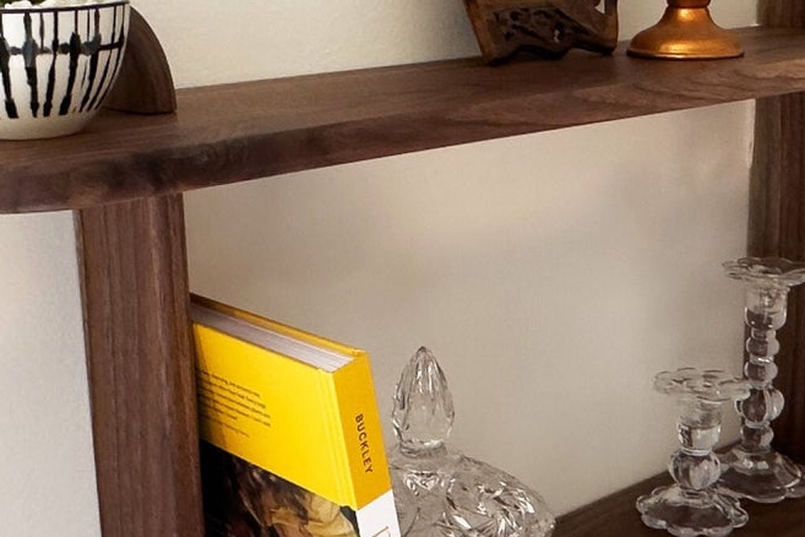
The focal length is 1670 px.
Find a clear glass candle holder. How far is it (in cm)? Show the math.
Pixel: (762, 391)
Edges: (760, 500), (767, 260)
Size in pixels = √((767 − 760)² + (500 − 260)²) = 240 px
Physical size ≈ 19.2 cm
Distance from the camera = focal length × physical size ÷ size in pixels = 1670 × 19.2 ÷ 240 = 133.6 cm
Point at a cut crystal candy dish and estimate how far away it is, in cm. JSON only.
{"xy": [457, 522], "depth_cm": 103.1}
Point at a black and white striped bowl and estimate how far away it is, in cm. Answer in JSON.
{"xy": [22, 63], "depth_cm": 75.7}
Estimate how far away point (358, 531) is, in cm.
85.5
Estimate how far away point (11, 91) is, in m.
0.763
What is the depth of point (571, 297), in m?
1.239
